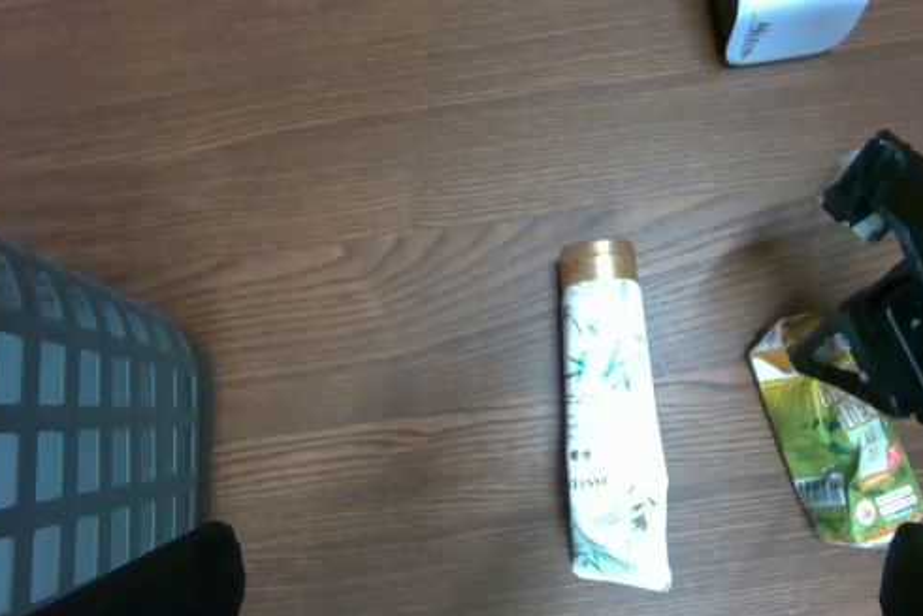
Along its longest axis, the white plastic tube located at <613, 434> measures 202 mm.
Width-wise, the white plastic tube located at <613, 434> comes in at 53 mm.
